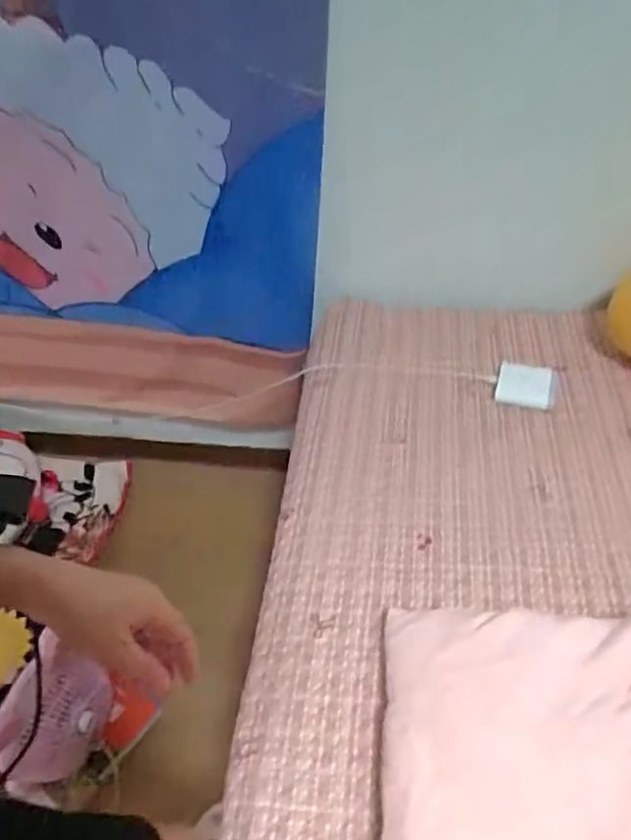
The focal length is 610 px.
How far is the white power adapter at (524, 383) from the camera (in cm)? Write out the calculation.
Endpoints: (496, 382), (554, 390)
True size ≈ 10.1 cm
Size in the image = sqrt((554 - 496)^2 + (390 - 382)^2) = 59 px
Distance = focal length * true size / size in the image = 610 * 10.1 / 59 = 104.4 cm
